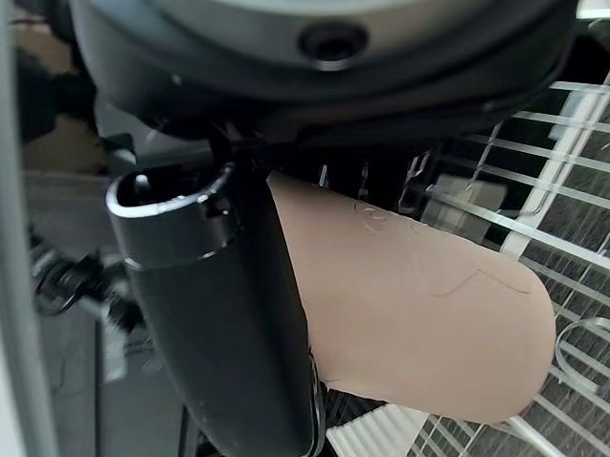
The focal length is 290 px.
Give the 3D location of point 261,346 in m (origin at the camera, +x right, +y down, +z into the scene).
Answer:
(-0.010, 0.027, 0.064)

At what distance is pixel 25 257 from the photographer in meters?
0.150

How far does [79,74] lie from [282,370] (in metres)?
0.190

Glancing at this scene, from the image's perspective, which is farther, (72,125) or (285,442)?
(72,125)

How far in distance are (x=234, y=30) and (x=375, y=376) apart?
100 mm

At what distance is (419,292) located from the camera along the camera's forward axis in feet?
0.302

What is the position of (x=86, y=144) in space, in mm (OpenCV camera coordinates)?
(-128, -49, 168)

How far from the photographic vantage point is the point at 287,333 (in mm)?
68

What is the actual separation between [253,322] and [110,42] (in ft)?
0.179

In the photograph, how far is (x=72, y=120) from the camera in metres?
0.161

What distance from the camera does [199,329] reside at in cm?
6.1

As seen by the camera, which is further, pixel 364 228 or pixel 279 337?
pixel 364 228

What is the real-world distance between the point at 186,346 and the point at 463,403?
4.00 inches

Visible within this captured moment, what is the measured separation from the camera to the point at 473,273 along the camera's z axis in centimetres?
9.8

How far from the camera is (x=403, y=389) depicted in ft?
0.320

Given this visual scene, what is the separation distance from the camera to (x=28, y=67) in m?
0.141

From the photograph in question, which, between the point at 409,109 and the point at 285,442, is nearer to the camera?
the point at 409,109

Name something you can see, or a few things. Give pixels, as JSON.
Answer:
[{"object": "cup", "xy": [410, 305]}]
